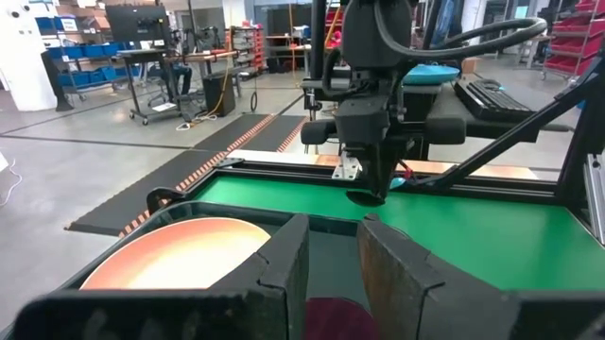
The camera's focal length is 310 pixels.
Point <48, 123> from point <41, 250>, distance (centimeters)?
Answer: 338.4 cm.
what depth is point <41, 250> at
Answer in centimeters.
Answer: 181.0 cm.
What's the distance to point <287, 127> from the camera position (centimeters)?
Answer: 358.5 cm.
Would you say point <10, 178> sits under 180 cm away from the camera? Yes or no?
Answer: No.
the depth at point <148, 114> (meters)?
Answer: 4.146 m.
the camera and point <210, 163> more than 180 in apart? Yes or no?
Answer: No.
